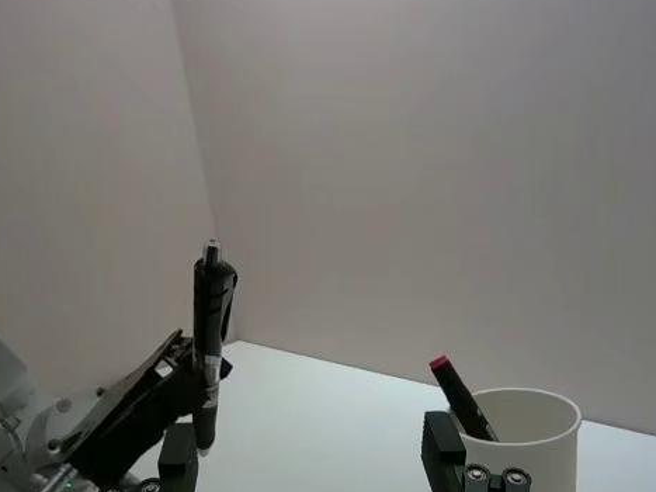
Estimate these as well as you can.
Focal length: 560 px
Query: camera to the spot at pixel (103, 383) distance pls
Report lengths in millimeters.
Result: 862 mm
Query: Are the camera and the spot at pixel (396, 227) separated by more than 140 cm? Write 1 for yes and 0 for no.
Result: 0
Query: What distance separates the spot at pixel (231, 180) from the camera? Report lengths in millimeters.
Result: 916 mm
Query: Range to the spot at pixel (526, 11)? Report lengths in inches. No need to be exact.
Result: 21 in
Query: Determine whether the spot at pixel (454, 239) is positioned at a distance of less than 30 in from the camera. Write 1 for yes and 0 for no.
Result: 1
